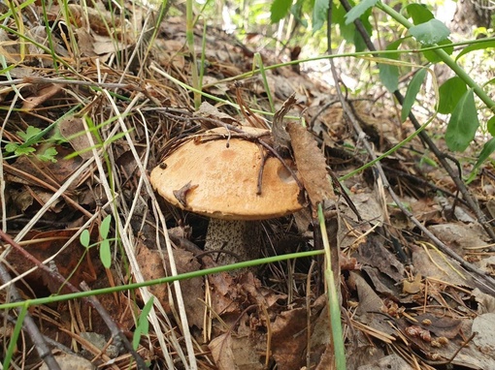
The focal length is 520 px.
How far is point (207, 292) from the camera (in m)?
0.317
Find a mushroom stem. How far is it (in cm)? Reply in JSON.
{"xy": [233, 240], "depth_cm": 34.8}
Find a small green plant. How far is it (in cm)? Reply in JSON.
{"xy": [102, 242], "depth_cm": 25.8}
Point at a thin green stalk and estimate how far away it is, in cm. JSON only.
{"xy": [388, 151], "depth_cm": 35.2}
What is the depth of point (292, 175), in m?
0.308
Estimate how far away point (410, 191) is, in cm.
51.7
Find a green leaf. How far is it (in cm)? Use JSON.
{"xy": [462, 123], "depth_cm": 38.4}
